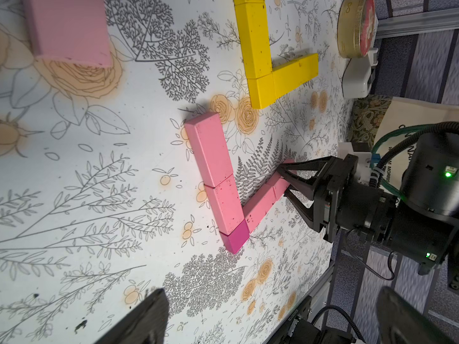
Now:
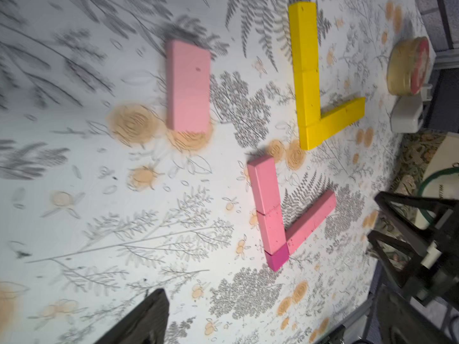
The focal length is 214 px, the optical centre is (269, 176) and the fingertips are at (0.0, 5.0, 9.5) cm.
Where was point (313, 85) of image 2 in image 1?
[260, 24]
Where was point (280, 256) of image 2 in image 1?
[238, 236]
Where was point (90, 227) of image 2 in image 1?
out of view
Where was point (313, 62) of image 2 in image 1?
out of view
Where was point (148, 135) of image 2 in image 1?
out of view
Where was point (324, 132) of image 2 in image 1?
[277, 89]
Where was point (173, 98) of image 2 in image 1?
[31, 1]
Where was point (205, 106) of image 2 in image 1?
[98, 25]
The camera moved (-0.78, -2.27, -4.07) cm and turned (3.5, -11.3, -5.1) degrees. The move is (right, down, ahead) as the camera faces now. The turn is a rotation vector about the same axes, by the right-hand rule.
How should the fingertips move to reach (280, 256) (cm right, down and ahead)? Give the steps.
In image 1: (238, 236)
Lens distortion: small
Corrected for the turn = (238, 236) rotated by (-3.5, 11.3, 5.1) degrees = (274, 248)
Parallax in y = 248 - 256 = -8 px, too small to triangulate
Estimated depth ≈ 29.0 cm
Right of the camera ≈ 1.5 cm
Down from the camera ≈ 10.2 cm
Offset = (right, down, depth) - fingertips = (1.5, 10.2, 29.0) - (0.0, 5.0, 9.5) = (1.5, 5.2, 19.5) cm
If I closed now, would that point be between the fingertips? no
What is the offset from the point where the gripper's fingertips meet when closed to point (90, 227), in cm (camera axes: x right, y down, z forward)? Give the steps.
In image 1: out of view, so can't triangulate
Estimated depth ≈ 15.3 cm
Right of the camera = (x - centre x) × depth / focal length = (90 - 269) × 15.3 / 214 = -12.8 cm
Down from the camera = (y - centre y) × depth / focal length = (227 - 176) × 15.3 / 214 = 3.6 cm
Offset = (right, down, depth) - fingertips = (-12.8, 3.6, 15.3) - (0.0, 5.0, 9.5) = (-12.8, -1.4, 5.8) cm
If I closed now, would that point be between the fingertips? no
